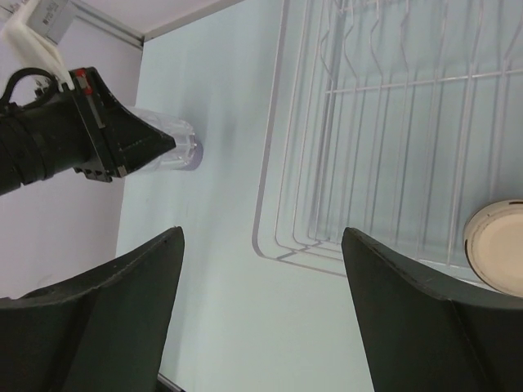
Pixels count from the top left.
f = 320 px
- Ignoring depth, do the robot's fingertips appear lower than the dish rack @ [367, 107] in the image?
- Yes.
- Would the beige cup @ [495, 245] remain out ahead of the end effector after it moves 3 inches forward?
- no
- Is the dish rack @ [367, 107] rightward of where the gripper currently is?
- yes
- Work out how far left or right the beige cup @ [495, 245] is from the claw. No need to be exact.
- Close to 7 inches right.
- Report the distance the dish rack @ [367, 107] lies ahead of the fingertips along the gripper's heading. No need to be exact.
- 10 inches or so.
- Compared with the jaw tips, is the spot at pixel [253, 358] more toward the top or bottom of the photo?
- The spot at pixel [253, 358] is nearer the bottom of the photo than the jaw tips.
